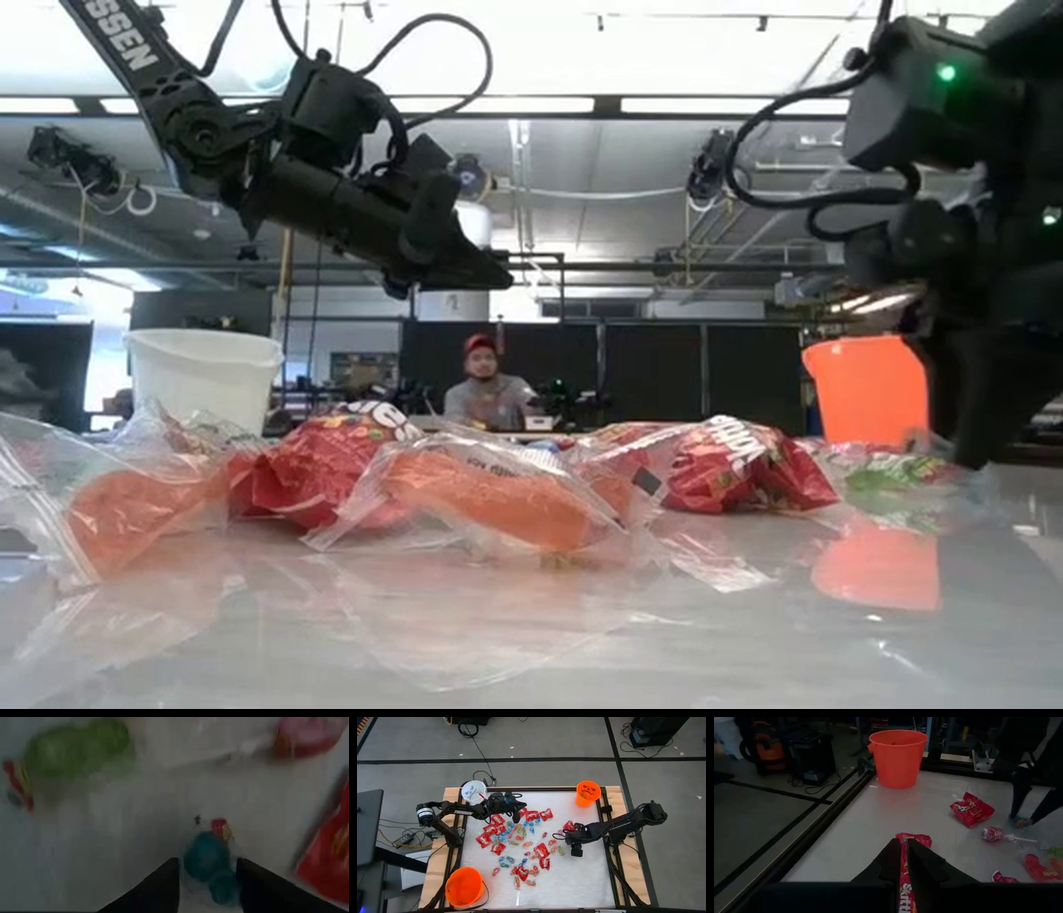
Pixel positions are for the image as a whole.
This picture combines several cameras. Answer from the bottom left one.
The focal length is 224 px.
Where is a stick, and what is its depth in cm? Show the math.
Location: (310, 729)
Edges: (275, 731), (343, 731)
Size in pixels = 343 - 275 = 68 px
Physical size ≈ 2.9 cm
Distance = focal length × physical size / size in pixels = 224 × 2.9 / 68 = 9.6 cm
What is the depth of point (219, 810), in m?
0.119
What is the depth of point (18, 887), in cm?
11.0
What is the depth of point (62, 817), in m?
0.110
